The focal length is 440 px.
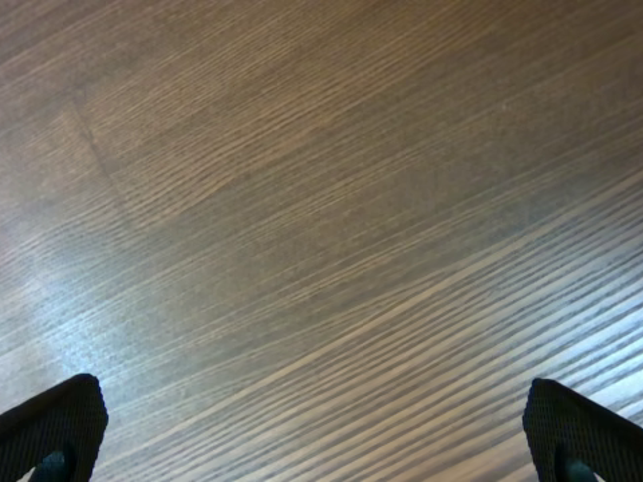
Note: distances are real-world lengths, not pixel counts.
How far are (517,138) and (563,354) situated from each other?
0.14 meters

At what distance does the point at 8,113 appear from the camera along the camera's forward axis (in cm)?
28.4

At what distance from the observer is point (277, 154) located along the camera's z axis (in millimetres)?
276

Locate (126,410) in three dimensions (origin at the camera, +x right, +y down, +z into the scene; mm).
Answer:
(-129, 112, 284)

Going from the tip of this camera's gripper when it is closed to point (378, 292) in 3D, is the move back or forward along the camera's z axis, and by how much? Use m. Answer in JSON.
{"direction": "forward", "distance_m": 0.181}

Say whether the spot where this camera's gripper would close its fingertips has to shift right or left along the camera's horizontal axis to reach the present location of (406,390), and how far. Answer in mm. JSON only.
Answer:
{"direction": "right", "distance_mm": 55}

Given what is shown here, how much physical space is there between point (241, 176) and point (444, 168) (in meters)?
0.13

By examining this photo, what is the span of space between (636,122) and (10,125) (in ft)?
1.32

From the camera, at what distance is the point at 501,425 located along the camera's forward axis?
27.4 centimetres

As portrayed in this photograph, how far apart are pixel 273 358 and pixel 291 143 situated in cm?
13.8

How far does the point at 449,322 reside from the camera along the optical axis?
274 millimetres

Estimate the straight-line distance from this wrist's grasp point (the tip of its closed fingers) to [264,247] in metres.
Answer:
0.19

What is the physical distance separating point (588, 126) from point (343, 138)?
5.96 inches

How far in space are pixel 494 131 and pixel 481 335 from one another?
0.13 metres

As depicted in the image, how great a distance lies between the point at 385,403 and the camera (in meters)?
0.28

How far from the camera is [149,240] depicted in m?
0.28

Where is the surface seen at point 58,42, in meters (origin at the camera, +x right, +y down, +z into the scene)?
(-0.174, -0.131, 0.282)

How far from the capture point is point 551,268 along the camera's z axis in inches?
10.65

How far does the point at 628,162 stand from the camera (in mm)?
267

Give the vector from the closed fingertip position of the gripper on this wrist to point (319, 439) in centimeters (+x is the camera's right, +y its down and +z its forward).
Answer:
(0.0, 9.3, 18.4)

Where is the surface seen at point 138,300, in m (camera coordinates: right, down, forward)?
(-0.120, 0.039, 0.282)

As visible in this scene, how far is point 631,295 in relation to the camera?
269 mm
